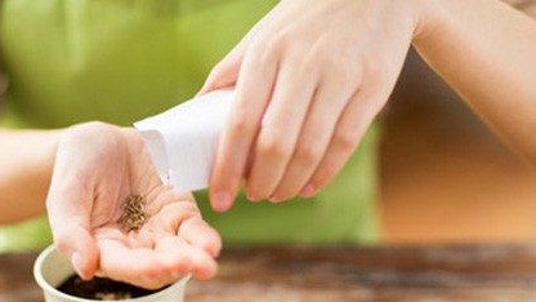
Need depth of the white seed packet near (187, 140) from the camera. Answer in centimeters. A rough figure will do. Leave out the unit.
=> 88
Checking: how far is the spot at pixel (357, 114) from my camera right now in centimeters? A rough figure will do. Leave out the unit.
=> 89
how far away is the white seed packet near (187, 140) from the spot at pixel (428, 16)
Answer in centimeters. A rough figure will do. Leave out the unit.
=> 20
